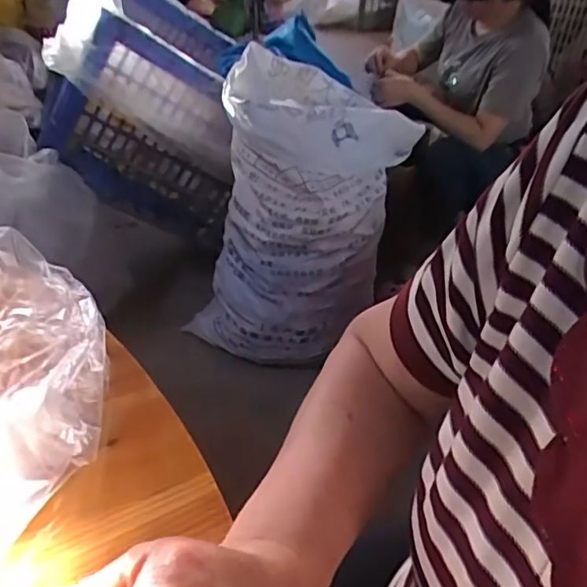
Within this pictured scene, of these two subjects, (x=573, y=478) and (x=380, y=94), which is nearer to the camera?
(x=573, y=478)

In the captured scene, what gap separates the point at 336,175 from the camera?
1.156 m

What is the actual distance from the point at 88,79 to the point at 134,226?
39.2cm

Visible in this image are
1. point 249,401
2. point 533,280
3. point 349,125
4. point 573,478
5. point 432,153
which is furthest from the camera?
point 432,153

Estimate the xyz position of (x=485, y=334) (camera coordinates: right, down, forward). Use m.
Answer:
(0.091, 0.020, 0.271)

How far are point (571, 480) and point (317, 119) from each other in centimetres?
100.7

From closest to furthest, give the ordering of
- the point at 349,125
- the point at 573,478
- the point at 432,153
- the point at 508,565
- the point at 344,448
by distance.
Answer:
the point at 573,478, the point at 508,565, the point at 344,448, the point at 349,125, the point at 432,153

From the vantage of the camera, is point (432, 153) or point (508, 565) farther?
point (432, 153)

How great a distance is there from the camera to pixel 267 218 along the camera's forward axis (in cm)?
118.8

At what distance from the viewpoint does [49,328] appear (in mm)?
366

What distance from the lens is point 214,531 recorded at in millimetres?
299

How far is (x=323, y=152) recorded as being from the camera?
1130mm

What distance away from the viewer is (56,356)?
0.362 m

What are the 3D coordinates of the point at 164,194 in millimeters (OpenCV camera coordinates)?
(-329, -252, 1460)

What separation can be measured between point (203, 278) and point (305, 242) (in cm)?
48.5

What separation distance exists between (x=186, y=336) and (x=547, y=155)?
53.60 inches

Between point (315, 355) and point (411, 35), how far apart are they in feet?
3.899

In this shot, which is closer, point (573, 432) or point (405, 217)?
point (573, 432)

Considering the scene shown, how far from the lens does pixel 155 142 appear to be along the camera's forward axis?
4.565 ft

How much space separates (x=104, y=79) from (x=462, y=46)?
94.8 cm

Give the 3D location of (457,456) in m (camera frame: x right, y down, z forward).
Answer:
(0.073, 0.073, 0.255)

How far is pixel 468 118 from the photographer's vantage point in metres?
1.513

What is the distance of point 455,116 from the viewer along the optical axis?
5.004 ft
